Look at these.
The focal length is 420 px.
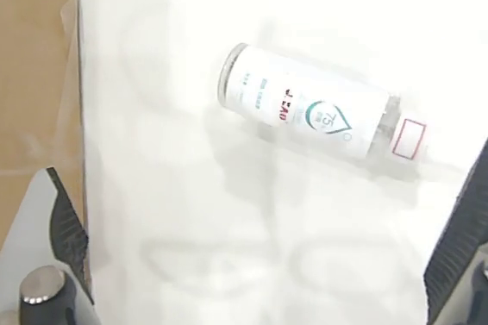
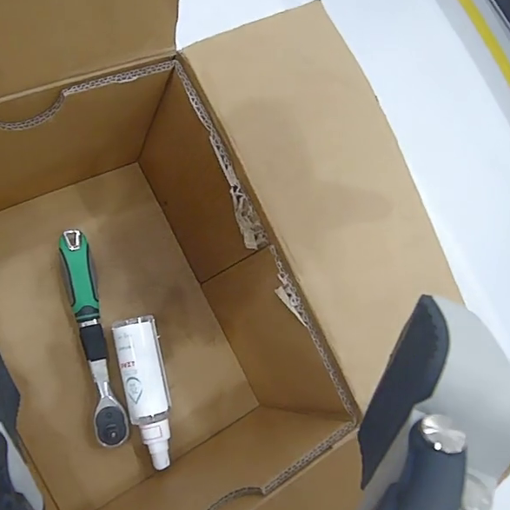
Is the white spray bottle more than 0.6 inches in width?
Yes.
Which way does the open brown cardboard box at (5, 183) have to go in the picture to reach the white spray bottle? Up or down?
Down.
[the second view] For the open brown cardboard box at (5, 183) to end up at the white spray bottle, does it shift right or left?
Right.
